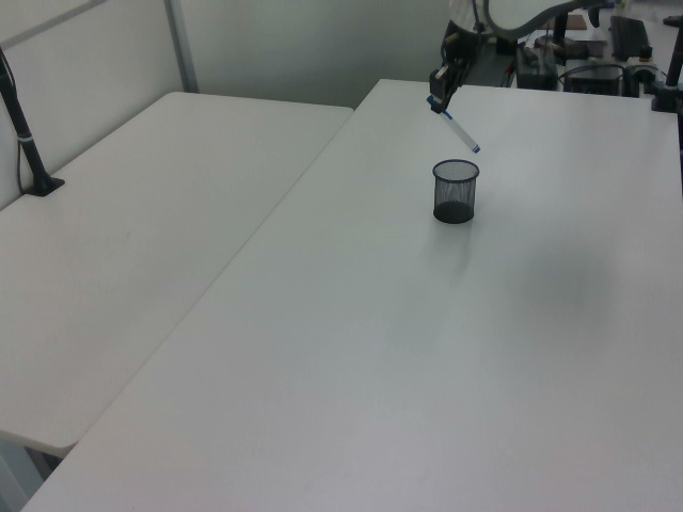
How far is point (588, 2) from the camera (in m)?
0.907
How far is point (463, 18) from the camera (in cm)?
109.4
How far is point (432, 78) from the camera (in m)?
1.165
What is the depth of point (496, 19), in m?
0.971
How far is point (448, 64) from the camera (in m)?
1.164
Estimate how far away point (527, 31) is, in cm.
96.9
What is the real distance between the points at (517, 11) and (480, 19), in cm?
14.4
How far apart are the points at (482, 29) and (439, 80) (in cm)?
11.6
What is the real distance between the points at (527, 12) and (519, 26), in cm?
2.4
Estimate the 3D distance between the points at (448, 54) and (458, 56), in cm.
1.8
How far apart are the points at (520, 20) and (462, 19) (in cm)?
16.1
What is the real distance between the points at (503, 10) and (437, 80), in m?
0.222
